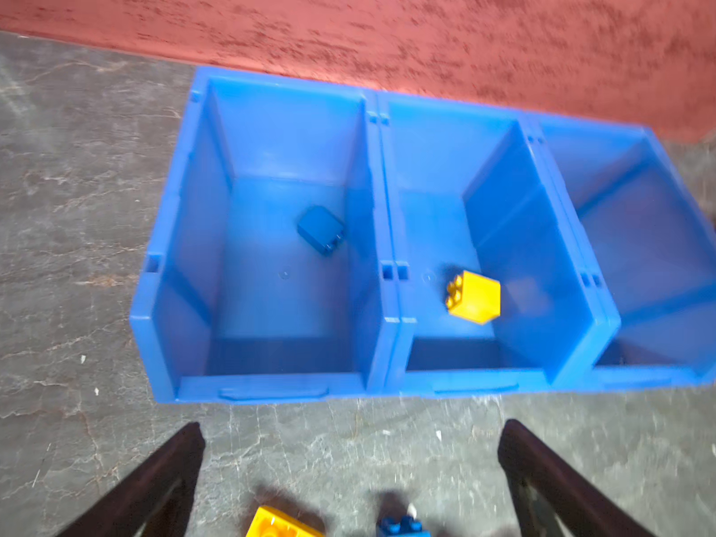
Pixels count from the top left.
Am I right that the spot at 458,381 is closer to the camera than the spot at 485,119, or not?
yep
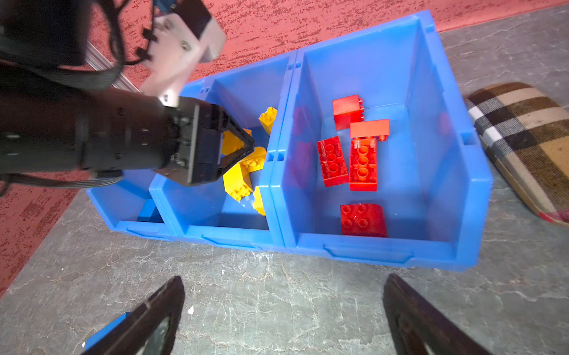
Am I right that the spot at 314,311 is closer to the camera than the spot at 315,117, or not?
yep
